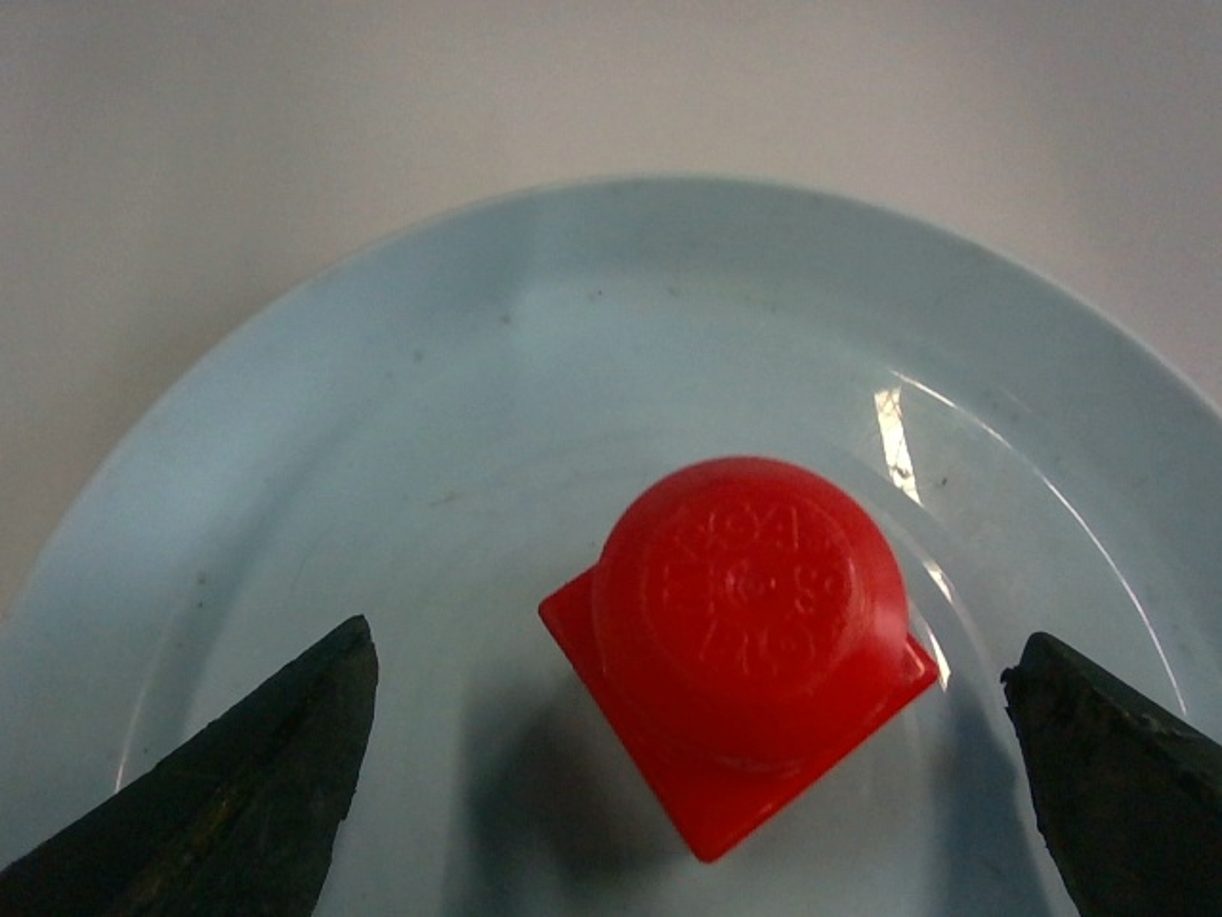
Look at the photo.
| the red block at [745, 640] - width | 0.04 m. |
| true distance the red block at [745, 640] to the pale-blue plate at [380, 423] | 0.08 m. |
